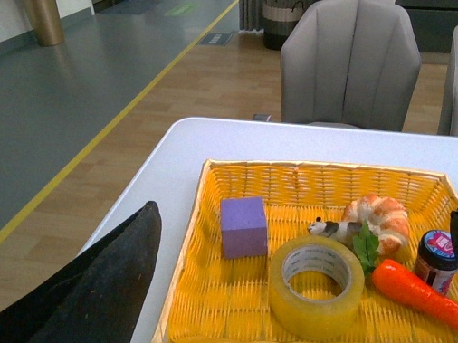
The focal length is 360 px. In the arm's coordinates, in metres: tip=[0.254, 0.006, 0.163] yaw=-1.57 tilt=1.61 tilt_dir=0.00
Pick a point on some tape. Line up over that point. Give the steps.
Tape: at (316, 286)
Where the gripper would land: below the picture
Error right in the picture ~ 0.059 m
Error up in the picture ~ 0.241 m
Picture right, in the arm's axes = (cos(yaw), sin(yaw)) = (cos(-1.57), sin(-1.57)) = (0.001, -1.000)
Picture up, in the arm's axes = (-sin(yaw), cos(yaw)) = (1.000, 0.001)
Move = error right * picture right + error up * picture up = 0.059 * (0.001, -1.000) + 0.241 * (1.000, 0.001) = (0.241, -0.059) m
New position = tip + move = (0.254, 0.006) + (0.241, -0.059) = (0.495, -0.053) m
Distance to move = sqrt(0.241**2 + (-0.059)**2) = 0.248 m
Already lined up (within 0.02 m)? 0.248 >= 0.02, so no
